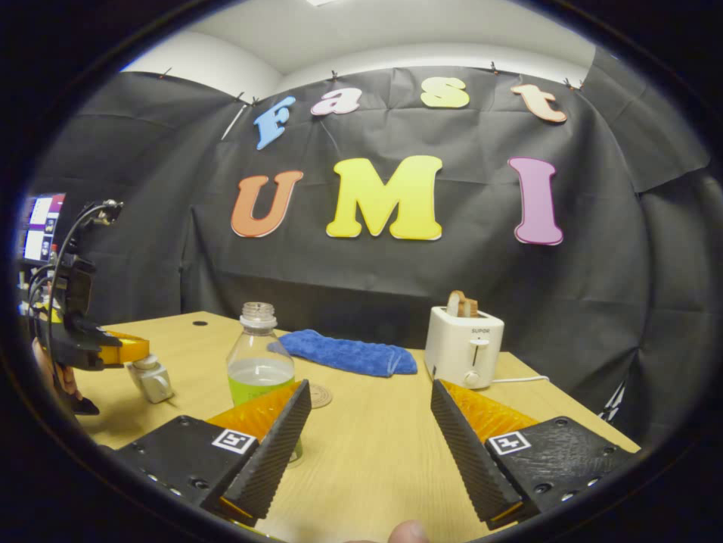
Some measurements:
Could you check if the coaster @ (320, 394) is closer to the camera than 60 cm?
[A] No
[B] Yes
[B]
Could you check if the bottle @ (259, 354) is closer to the camera than 9 cm?
[A] No
[B] Yes
[A]
Could you check if the point at (552, 304) is closer to the camera than 100 cm?
[A] No
[B] Yes
[B]
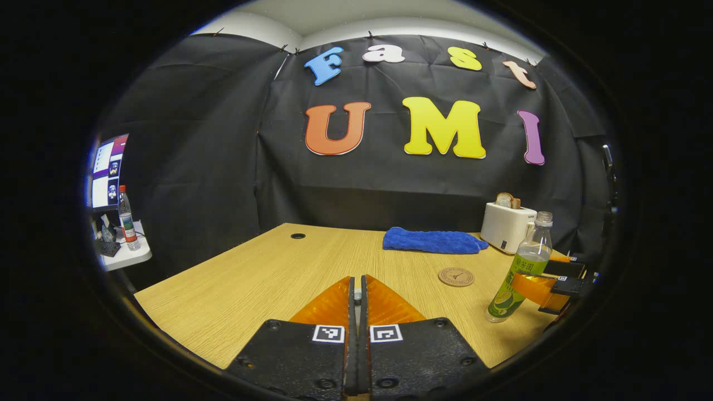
Could you check if the coaster @ (455, 276) is closer to the camera than 14 cm?
[A] No
[B] Yes
[A]
Could you check if the point at (333, 303) is closer to the camera than 5.2 cm?
[A] No
[B] Yes
[A]
Could you check if the point at (362, 175) is closer to the camera than 30 cm?
[A] Yes
[B] No
[B]
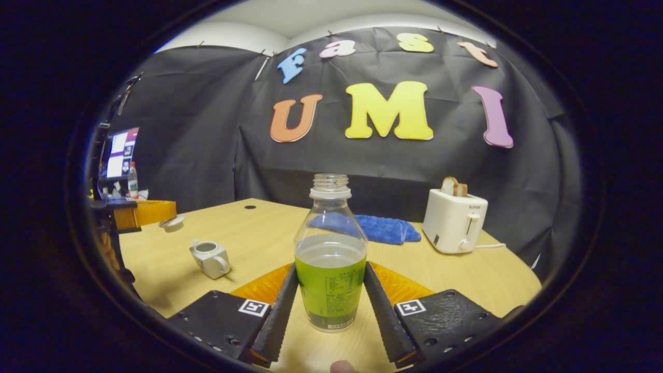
Could you check if the table @ (248, 233) is closer to the camera than 100 cm?
[A] No
[B] Yes
[B]
Could you check if the point at (451, 238) is closer to the camera than 60 cm?
[A] Yes
[B] No
[A]
Could you check if the point at (350, 147) is closer to the camera than 90 cm?
[A] Yes
[B] No
[A]
